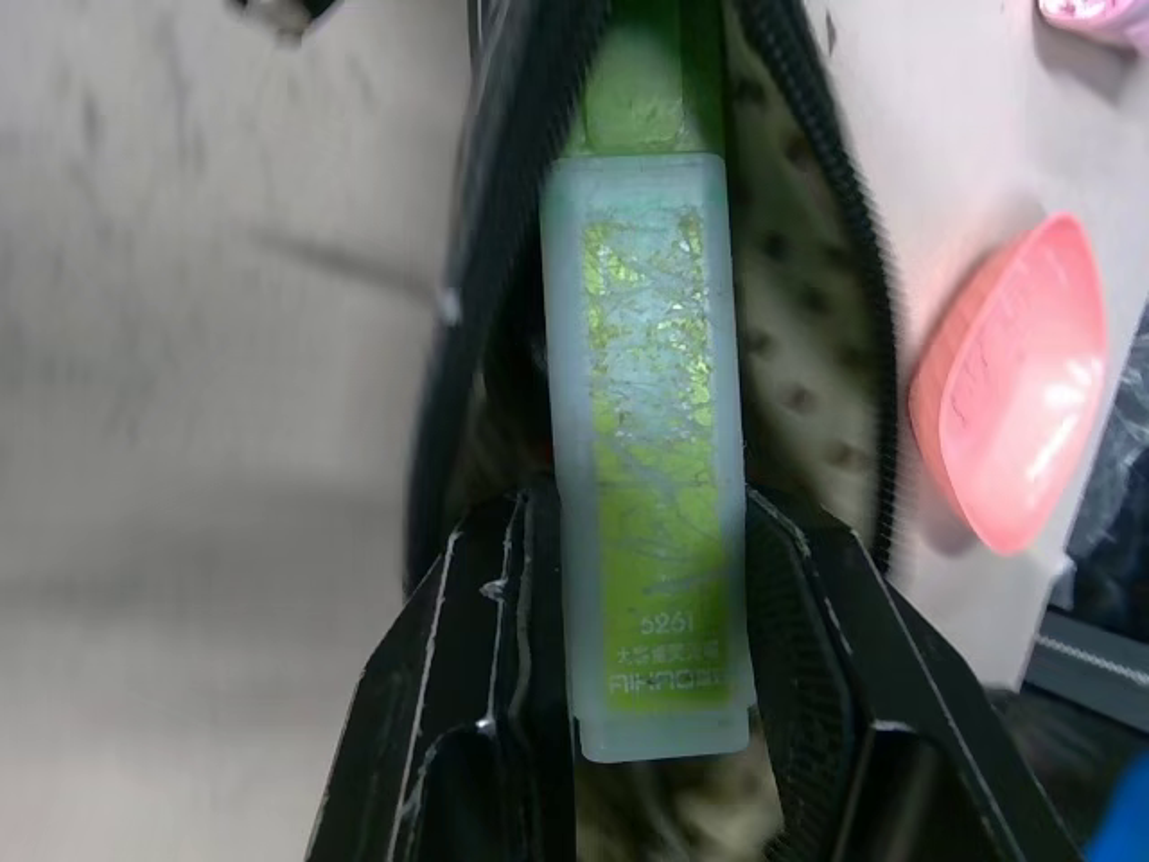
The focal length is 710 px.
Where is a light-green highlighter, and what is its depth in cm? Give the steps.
Location: (650, 451)
Edge pixels: (548, 385), (738, 374)
Apparent span = sqrt((738 - 548)**2 + (385 - 374)**2) = 190 px
True span ~ 2.3 cm
Distance = focal length * true span / apparent span = 710 * 2.3 / 190 = 8.6 cm
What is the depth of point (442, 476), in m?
0.096
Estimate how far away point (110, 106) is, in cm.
13.7
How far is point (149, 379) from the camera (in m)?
0.150
